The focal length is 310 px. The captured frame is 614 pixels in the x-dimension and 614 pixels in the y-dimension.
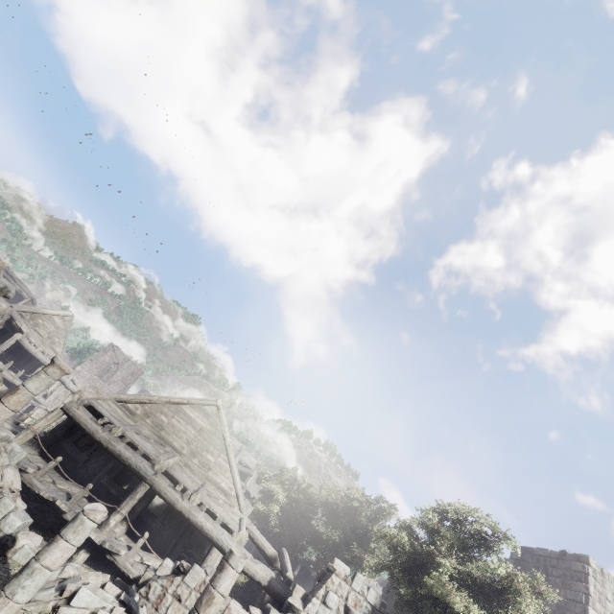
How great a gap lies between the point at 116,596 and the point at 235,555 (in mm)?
3693

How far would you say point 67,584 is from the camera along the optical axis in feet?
24.5

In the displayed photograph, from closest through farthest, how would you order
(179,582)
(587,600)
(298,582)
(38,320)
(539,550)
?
(179,582)
(587,600)
(539,550)
(38,320)
(298,582)

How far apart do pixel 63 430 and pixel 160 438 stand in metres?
3.91

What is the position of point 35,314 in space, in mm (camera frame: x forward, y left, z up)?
(24828, 21996, -582)

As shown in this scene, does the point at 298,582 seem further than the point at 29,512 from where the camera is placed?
Yes

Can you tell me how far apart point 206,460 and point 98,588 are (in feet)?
23.0

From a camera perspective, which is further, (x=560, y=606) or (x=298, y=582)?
(x=298, y=582)

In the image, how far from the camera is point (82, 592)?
24.2ft

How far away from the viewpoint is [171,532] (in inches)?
507

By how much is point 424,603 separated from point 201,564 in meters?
8.73

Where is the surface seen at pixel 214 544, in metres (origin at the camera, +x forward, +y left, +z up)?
(11.41, 3.44, -8.83)

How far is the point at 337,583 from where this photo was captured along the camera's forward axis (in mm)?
10266

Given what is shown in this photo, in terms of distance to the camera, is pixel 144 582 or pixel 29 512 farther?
pixel 29 512

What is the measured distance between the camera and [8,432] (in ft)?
31.4

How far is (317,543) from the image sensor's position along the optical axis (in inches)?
900

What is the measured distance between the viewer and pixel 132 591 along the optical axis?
28.0 ft

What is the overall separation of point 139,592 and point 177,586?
100cm

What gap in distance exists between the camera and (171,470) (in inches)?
493

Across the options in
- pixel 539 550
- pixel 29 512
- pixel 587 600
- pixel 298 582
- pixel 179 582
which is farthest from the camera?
pixel 298 582

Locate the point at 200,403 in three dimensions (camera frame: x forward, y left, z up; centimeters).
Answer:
(1583, 552, -497)

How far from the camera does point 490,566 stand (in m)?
10.5

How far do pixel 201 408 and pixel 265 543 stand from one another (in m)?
6.75
